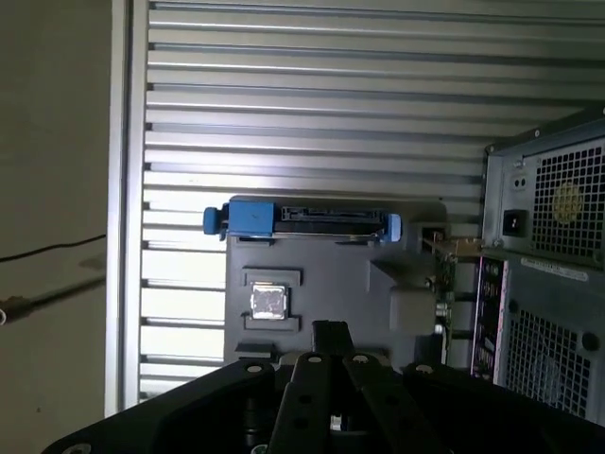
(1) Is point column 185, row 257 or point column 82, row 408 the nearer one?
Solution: point column 185, row 257
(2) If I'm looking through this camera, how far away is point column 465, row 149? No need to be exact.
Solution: 0.37 metres
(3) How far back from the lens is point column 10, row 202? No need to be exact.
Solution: 1.18 metres
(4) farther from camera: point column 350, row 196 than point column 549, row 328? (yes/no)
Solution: yes
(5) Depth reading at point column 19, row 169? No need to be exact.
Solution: 1.17 metres
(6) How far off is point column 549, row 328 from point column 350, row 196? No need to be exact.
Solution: 0.20 metres
